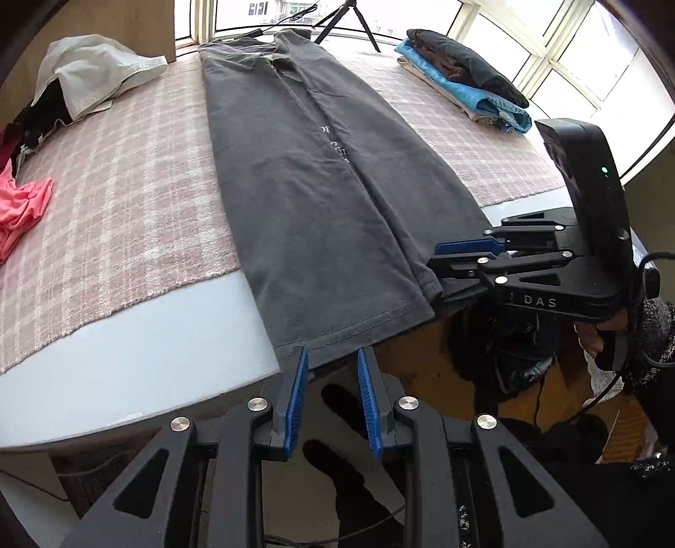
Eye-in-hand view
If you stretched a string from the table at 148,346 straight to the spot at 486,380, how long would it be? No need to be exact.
75 centimeters
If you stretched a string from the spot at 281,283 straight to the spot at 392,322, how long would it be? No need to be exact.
7 centimeters
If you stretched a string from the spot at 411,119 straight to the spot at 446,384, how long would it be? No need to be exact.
59 centimeters
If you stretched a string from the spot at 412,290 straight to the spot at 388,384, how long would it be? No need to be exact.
9 centimeters
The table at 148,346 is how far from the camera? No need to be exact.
13 centimeters
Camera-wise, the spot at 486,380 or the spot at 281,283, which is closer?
the spot at 281,283
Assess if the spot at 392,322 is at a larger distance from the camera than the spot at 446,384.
no
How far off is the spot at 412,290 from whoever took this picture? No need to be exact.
17 centimeters
